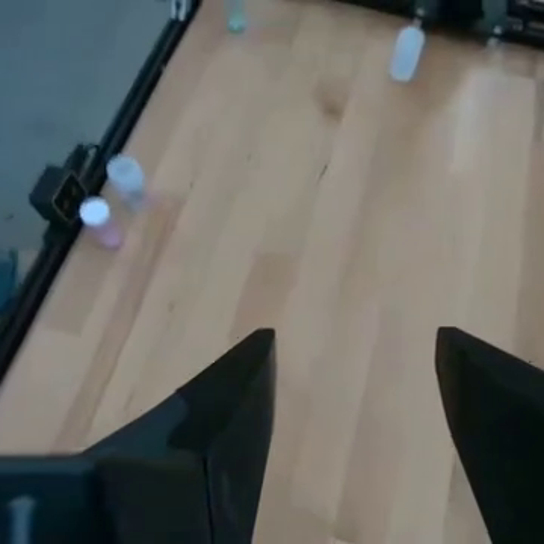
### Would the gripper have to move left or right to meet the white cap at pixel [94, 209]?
left

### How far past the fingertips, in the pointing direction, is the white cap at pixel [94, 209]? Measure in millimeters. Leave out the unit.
360

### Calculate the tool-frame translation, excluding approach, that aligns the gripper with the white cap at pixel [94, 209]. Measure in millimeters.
215 left, then 54 down

